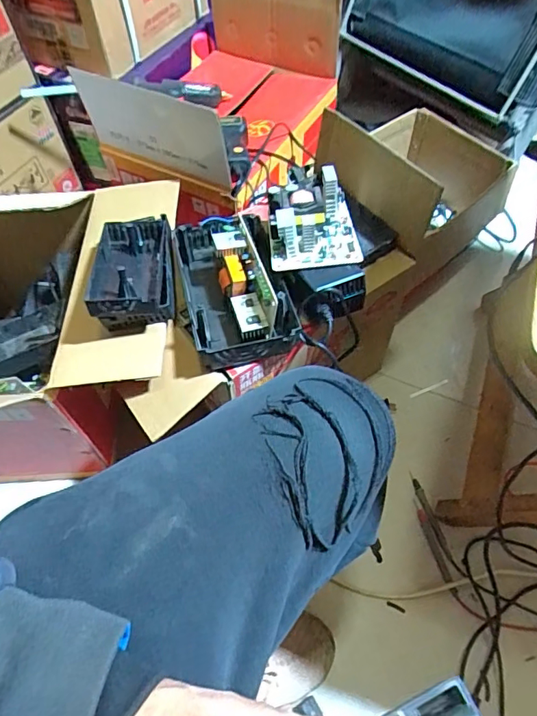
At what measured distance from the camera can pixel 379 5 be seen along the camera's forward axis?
1.004 meters

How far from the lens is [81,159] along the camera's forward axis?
102.1 centimetres

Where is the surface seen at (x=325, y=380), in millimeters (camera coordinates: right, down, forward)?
(42, 17, 364)

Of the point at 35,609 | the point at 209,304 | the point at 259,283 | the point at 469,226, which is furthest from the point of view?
the point at 469,226

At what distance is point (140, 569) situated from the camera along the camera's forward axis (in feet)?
0.993

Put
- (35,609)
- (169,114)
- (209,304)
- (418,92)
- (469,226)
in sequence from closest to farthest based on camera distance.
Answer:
1. (35,609)
2. (209,304)
3. (169,114)
4. (469,226)
5. (418,92)

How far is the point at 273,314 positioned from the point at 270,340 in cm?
3.0

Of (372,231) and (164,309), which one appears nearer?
(164,309)

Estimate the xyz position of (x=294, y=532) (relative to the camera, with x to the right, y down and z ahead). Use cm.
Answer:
(1.7, 11.4, 32.0)

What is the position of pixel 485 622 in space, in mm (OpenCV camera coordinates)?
(296, 362, 671)

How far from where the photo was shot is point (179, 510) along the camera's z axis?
1.036 feet

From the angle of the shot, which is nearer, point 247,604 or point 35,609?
point 35,609

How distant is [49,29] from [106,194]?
31.1cm

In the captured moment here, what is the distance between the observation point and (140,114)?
76.1cm

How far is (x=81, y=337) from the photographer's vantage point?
2.046 feet

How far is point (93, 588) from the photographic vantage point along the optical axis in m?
0.297

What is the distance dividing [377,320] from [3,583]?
1.870ft

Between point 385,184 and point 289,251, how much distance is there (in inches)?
6.86

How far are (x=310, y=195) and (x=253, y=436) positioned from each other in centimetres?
40.4

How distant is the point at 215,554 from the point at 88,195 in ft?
2.056

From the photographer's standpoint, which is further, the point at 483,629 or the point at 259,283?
the point at 483,629

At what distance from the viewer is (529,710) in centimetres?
61.9

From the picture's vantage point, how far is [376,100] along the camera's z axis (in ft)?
3.687
